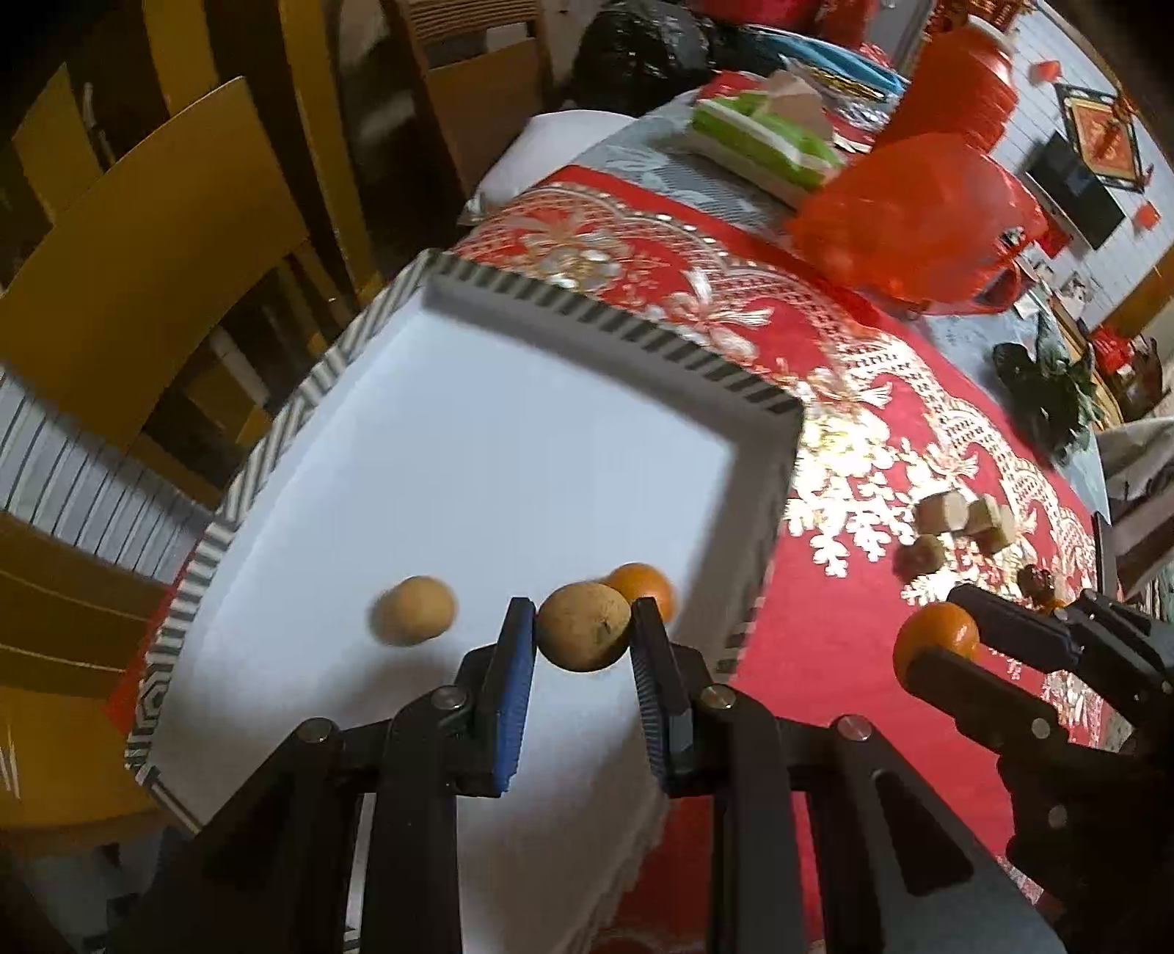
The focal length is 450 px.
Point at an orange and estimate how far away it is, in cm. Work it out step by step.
Position in the image: (646, 583)
Edge pixels: (615, 569), (677, 604)
Apparent size = √((677 - 615)² + (604 - 569)²) = 71 px
Real size ≈ 2.8 cm
Distance = focal length × real size / apparent size = 450 × 2.8 / 71 = 17.7 cm
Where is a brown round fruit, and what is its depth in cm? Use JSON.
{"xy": [583, 625], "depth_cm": 10.6}
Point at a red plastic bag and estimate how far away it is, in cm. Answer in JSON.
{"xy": [917, 213], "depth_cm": 21.9}
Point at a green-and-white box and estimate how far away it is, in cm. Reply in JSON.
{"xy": [763, 139], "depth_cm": 30.6}
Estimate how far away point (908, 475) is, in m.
0.24
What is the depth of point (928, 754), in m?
0.18
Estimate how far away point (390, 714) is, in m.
0.16
